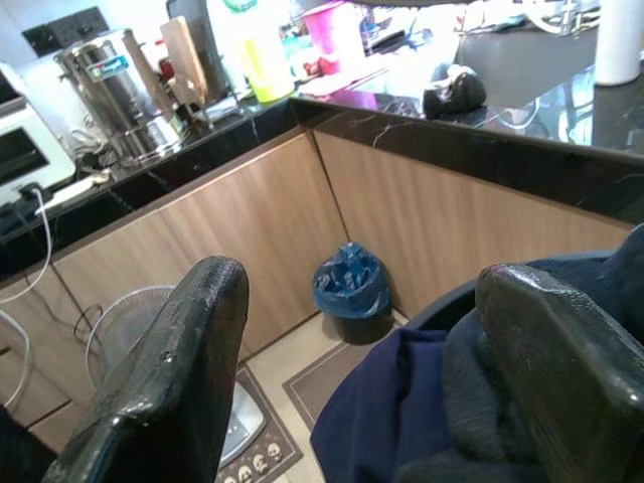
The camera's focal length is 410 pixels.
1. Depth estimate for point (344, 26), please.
About 109.0 centimetres from the camera.
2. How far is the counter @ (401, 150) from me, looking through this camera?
It's roughly 85.3 centimetres from the lens.
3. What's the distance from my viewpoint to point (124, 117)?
About 103.7 centimetres from the camera.
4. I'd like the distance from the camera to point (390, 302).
Its depth is about 143.0 centimetres.
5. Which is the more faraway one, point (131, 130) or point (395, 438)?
Point (131, 130), it's more distant.
